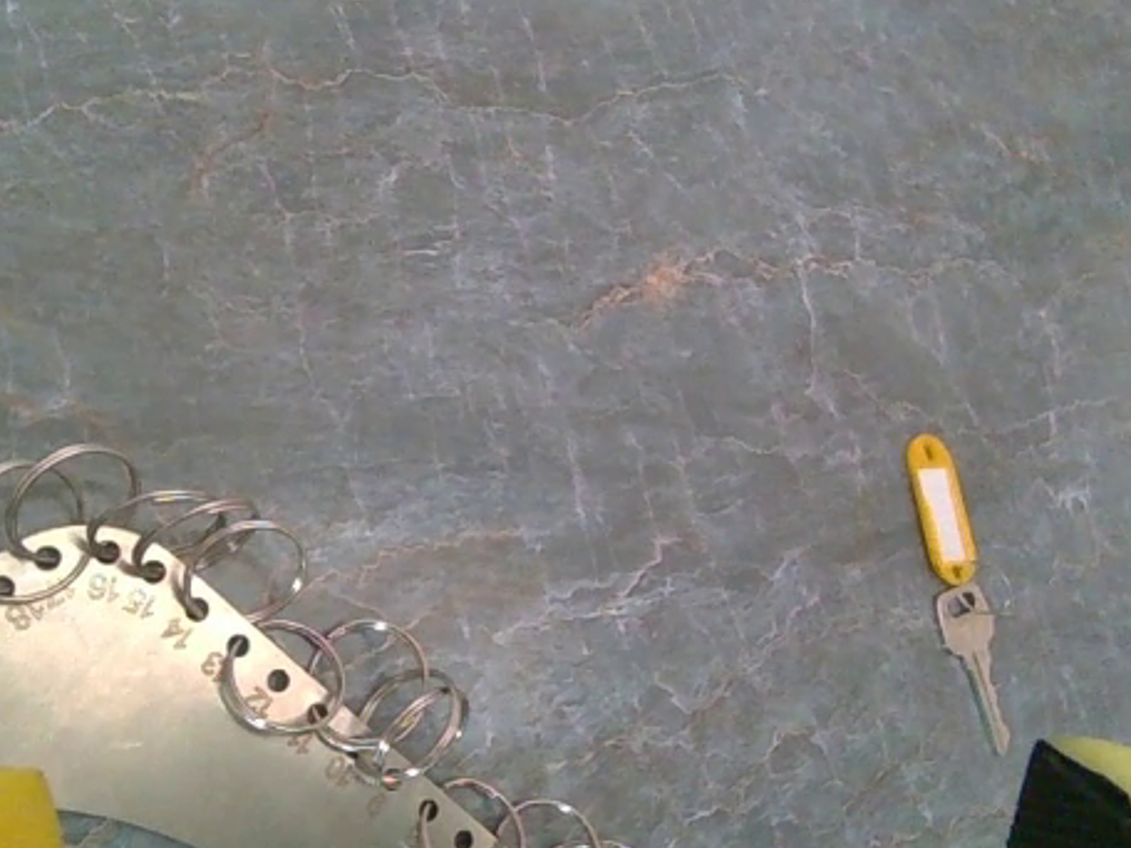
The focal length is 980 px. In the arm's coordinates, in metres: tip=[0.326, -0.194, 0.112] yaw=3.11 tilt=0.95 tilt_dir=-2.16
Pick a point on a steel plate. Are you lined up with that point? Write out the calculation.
Steel plate: at (162, 722)
Where the gripper would land if lowered vertically: (207, 774)
Gap right in the image ~ -0.009 m
Gap up in the image ~ 0.009 m
Image right, in the arm's axes = (cos(yaw), sin(yaw)) = (cos(3.11), sin(3.11)) = (-1.000, 0.032)
Image up, in the arm's axes = (-sin(yaw), cos(yaw)) = (-0.032, -1.000)
Move = gap right * image right + gap up * image up = -0.009 * (-1.000, 0.032) + 0.009 * (-0.032, -1.000) = (0.009, -0.009) m
New position = tip + move = (0.326, -0.194) + (0.009, -0.009) = (0.335, -0.203) m
Distance to move = sqrt(0.009**2 + (-0.009)**2) = 0.013 m
Lined up (within 0.02 m)? 0.013 < 0.02, so yes
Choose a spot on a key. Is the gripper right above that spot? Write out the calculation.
Key: at (971, 653)
Where the gripper would land if lowered vertically: (207, 774)
Gap right in the image ~ 0.233 m
Gap up in the image ~ 0.030 m
Image right, in the arm's axes = (cos(yaw), sin(yaw)) = (cos(3.11), sin(3.11)) = (-1.000, 0.032)
Image up, in the arm's axes = (-sin(yaw), cos(yaw)) = (-0.032, -1.000)
Move = gap right * image right + gap up * image up = 0.233 * (-1.000, 0.032) + 0.030 * (-0.032, -1.000) = (-0.234, -0.023) m
New position = tip + move = (0.326, -0.194) + (-0.234, -0.023) = (0.092, -0.217) m
Distance to move = sqrt((-0.234)**2 + (-0.023)**2) = 0.235 m
Lined up (within 0.02 m)? 0.235 >= 0.02, so no
